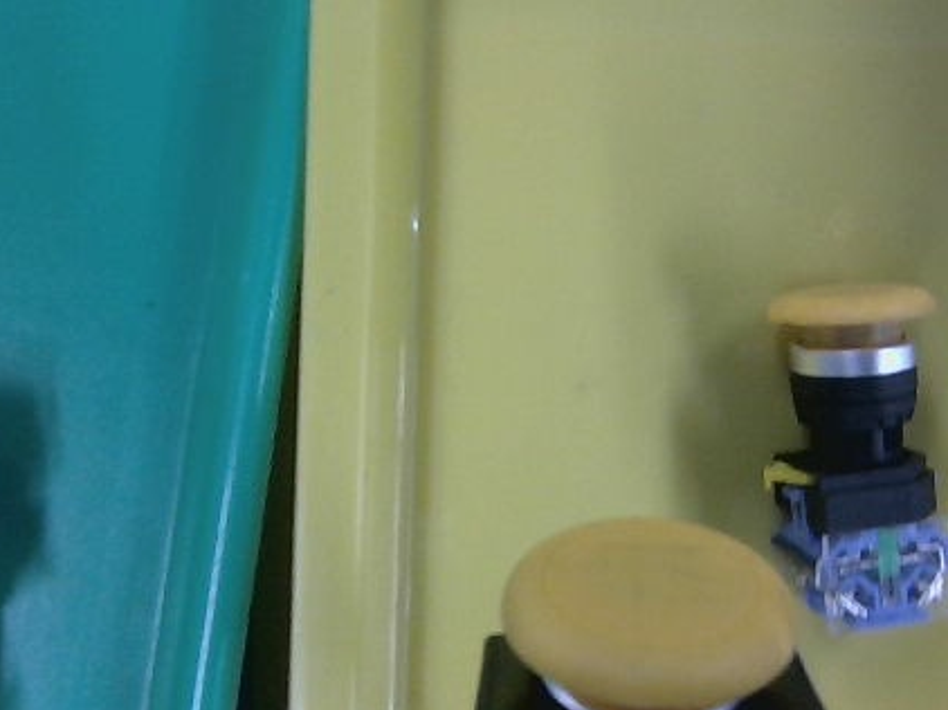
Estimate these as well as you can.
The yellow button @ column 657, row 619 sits 23 mm from the gripper's fingertips.
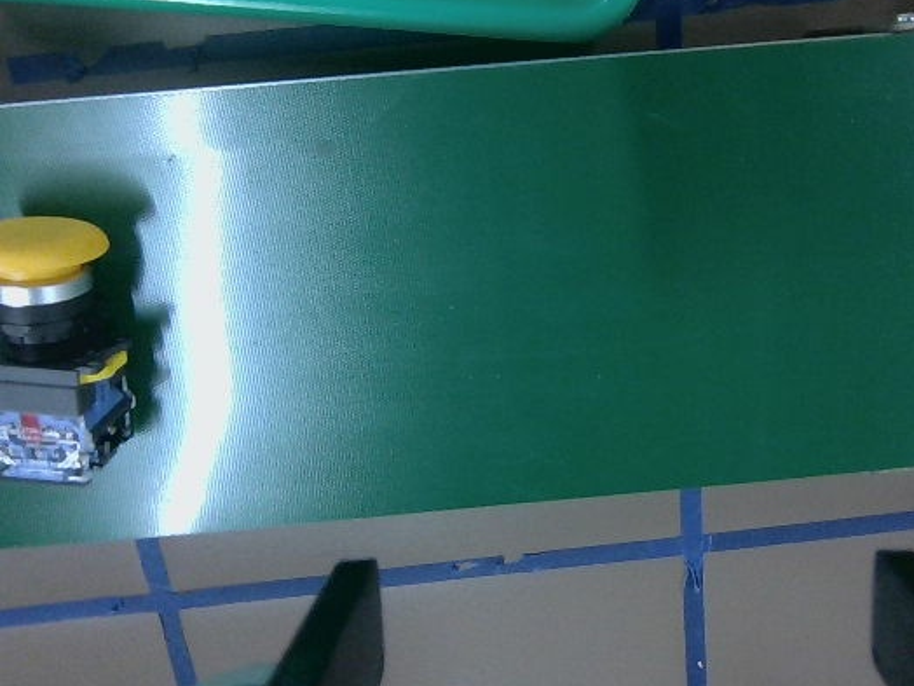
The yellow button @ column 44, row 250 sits 197 mm from the gripper's fingertips.
